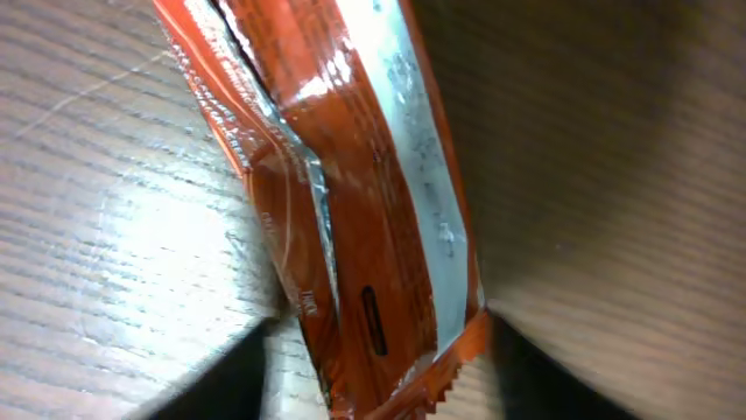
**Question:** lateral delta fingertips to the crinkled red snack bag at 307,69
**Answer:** 1 centimetre to the left

